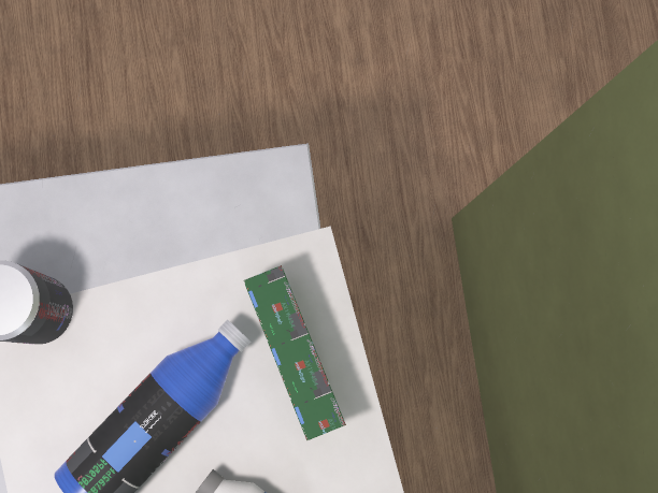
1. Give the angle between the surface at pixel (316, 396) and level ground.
0°
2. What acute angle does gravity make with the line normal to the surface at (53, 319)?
90°
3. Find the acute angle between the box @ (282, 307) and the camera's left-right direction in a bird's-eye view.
68°
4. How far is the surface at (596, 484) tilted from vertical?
0°
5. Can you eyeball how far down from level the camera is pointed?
81°
